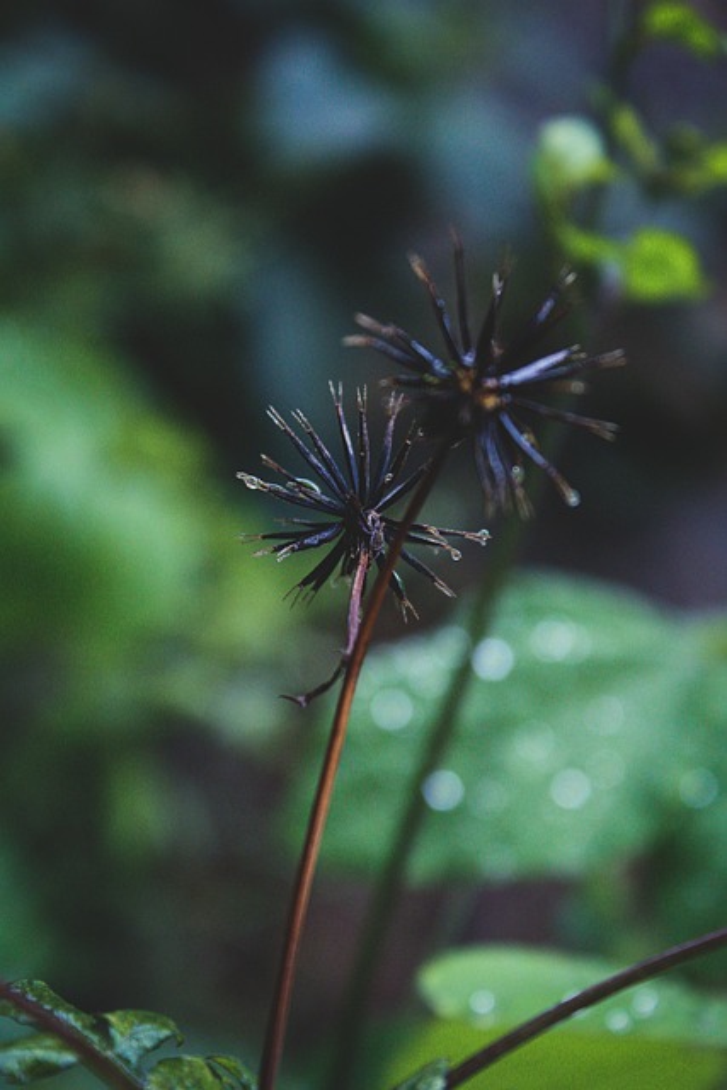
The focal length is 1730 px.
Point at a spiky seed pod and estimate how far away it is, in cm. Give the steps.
Pixel: (491, 382)
Edge pixels: (409, 259), (579, 501)
Size in pixels = sqrt((579 - 409)^2 + (501 - 259)^2) = 296 px
Real size: about 2.6 cm
Distance from the camera = focal length * real size / size in pixels = 1730 * 2.6 / 296 = 15.2 cm
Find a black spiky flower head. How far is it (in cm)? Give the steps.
Pixel: (351, 510)
Edge pixels: (331, 387), (334, 680)
Size in pixels = sqrt((334 - 331)^2 + (680 - 387)^2) = 293 px
Real size: about 2.7 cm
Distance from the camera = focal length * real size / size in pixels = 1730 * 2.7 / 293 = 15.9 cm
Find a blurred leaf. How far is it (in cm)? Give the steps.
Pixel: (569, 159)
Edge pixels: (554, 200), (584, 118)
Size in pixels = sqrt((584 - 554)^2 + (200 - 118)^2) = 87 px
Real size: about 1.3 cm
Distance from the camera = focal length * real size / size in pixels = 1730 * 1.3 / 87 = 25.9 cm
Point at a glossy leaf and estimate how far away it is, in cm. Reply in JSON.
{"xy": [138, 1032], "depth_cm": 15.9}
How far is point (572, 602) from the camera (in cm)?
32.4
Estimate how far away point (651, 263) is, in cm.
24.2
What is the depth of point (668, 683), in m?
0.309
